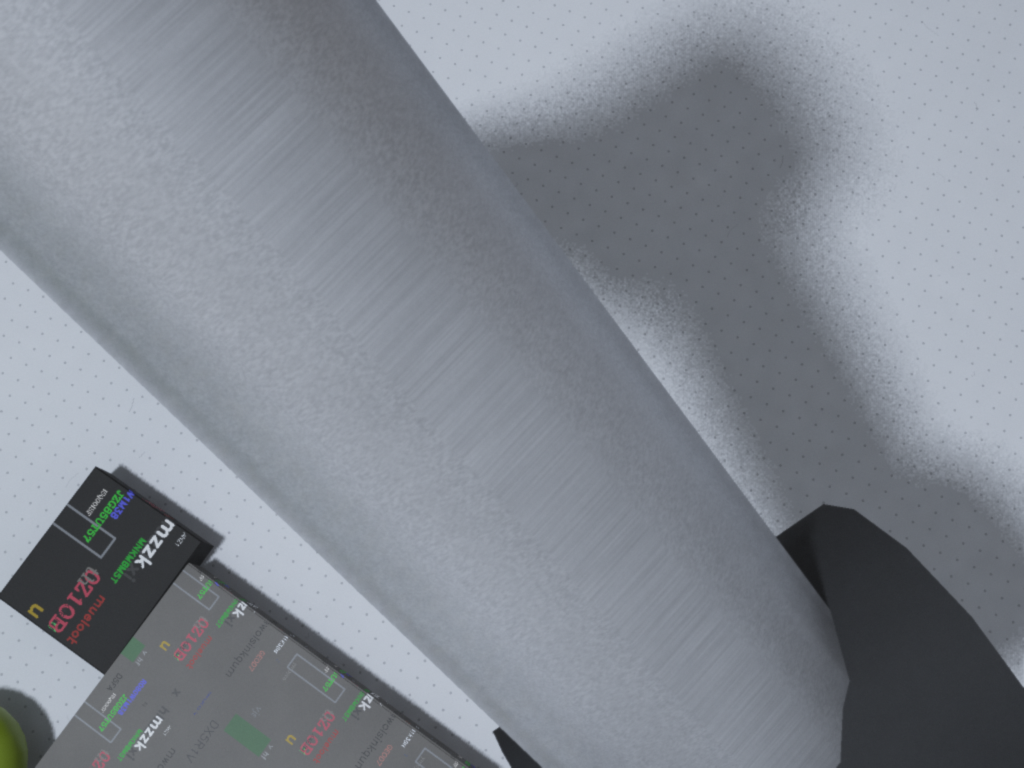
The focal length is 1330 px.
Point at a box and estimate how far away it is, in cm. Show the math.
Pixel: (102, 568)
Endpoints: (55, 639), (155, 505)
Apparent span = sqrt((155 - 55)**2 + (639 - 505)**2) = 167 px
True span ~ 8.3 cm
Distance = focal length * true span / apparent span = 1330 * 8.3 / 167 = 66.1 cm
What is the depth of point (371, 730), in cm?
66.1
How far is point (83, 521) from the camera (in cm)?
68.6
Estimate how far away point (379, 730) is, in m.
0.66
